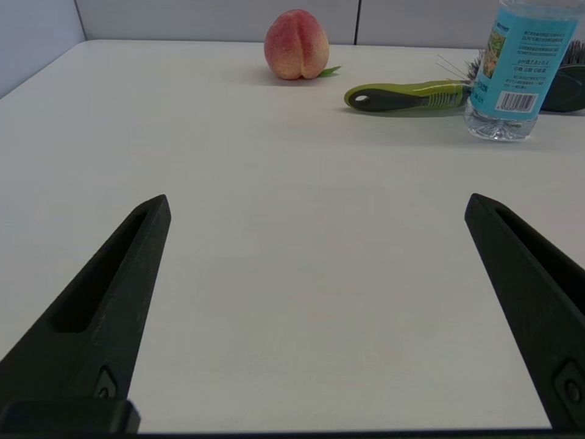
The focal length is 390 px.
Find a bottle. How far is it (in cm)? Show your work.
Pixel: (535, 23)
Opposite edges: (484, 52), (554, 75)
Span in pixels = √((554 - 484)² + (75 - 52)²) = 74 px
Physical span ≈ 6.0 cm
Depth = focal length × physical span / span in pixels = 390 × 6.0 / 74 = 31.6 cm
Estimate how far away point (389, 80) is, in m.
0.483
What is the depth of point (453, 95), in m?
0.397
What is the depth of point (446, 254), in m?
0.255
